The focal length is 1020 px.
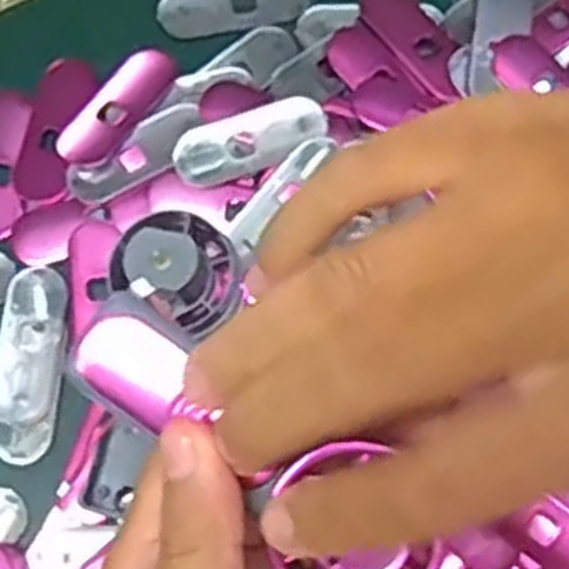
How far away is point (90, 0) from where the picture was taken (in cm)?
36.2

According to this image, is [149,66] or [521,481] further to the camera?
[149,66]

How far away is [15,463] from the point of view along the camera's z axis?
12.43 inches

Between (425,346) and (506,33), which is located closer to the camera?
(425,346)

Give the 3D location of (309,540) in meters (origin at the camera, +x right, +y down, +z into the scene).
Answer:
(0.005, 0.052, 0.201)

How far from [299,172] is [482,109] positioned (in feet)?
0.426

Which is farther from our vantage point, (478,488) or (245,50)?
(245,50)

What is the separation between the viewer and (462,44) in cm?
34.6

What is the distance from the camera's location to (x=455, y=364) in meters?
0.176

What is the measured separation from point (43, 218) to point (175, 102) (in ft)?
0.188

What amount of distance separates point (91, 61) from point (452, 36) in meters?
0.121

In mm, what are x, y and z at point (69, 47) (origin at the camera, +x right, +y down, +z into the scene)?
(-71, -78, 358)

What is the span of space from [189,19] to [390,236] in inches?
7.75

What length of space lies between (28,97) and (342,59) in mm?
104

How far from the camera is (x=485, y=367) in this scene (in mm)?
176

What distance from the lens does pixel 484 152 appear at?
0.650 ft

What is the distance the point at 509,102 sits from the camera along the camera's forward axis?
207 mm

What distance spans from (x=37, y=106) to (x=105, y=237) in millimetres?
51

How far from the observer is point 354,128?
33.6 centimetres

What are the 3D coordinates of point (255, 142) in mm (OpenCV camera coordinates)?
(-9, -45, 334)

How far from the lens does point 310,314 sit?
0.185 metres
